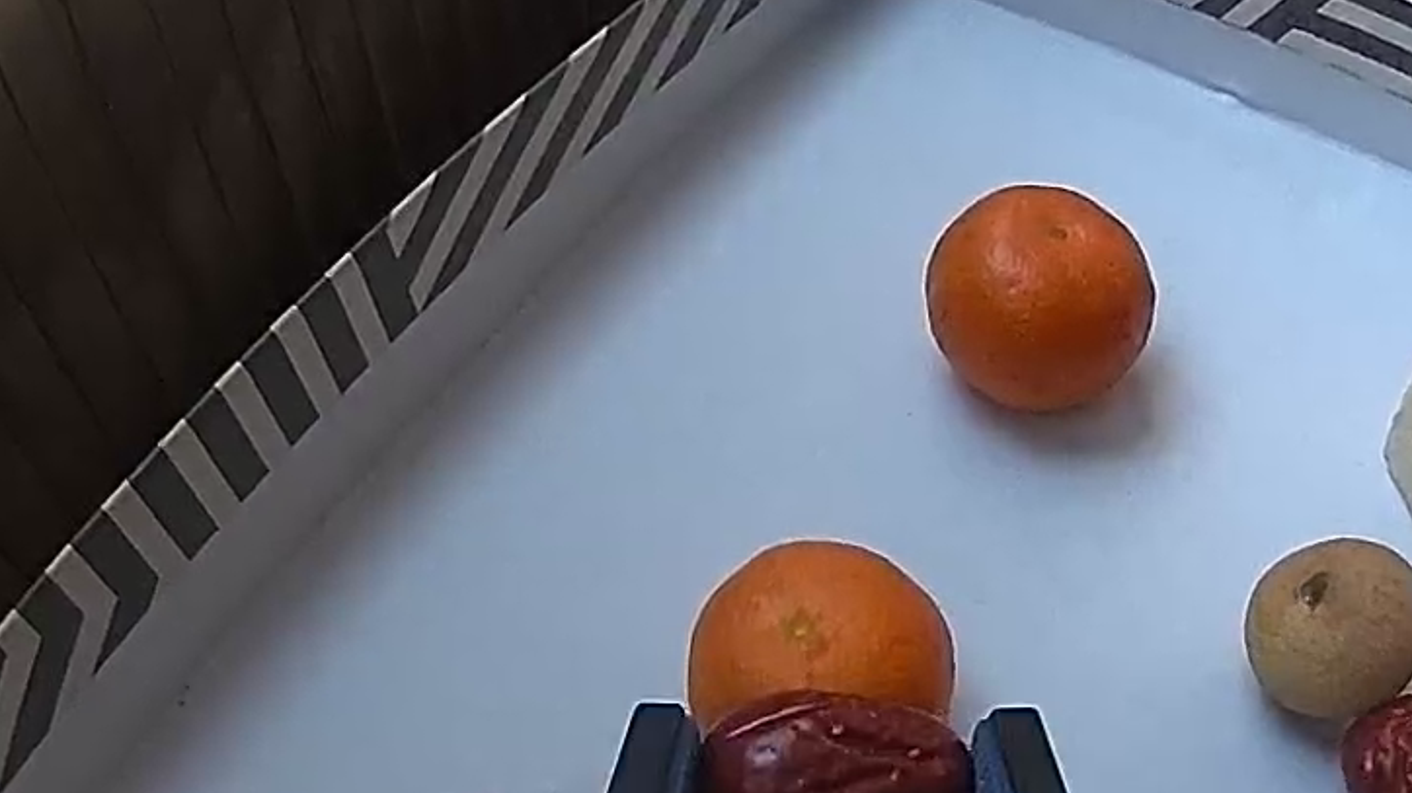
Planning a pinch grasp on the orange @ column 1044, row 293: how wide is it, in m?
About 0.033 metres.

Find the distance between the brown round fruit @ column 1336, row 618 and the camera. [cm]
About 13.9 centimetres.

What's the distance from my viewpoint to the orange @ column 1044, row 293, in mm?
About 163 millimetres.

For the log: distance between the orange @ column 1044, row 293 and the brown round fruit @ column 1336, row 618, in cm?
About 5.9 centimetres.

